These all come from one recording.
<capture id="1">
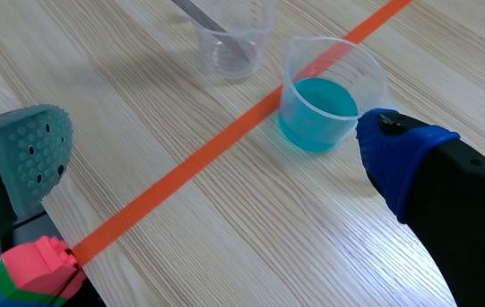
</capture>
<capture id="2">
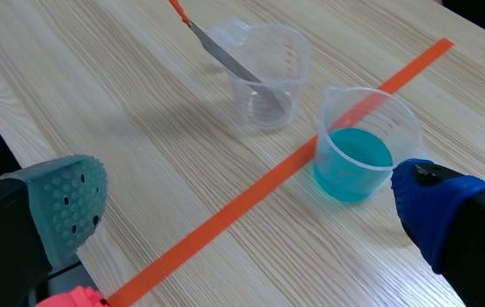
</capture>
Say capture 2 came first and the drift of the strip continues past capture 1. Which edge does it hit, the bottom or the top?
the top
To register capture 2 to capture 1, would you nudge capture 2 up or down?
up
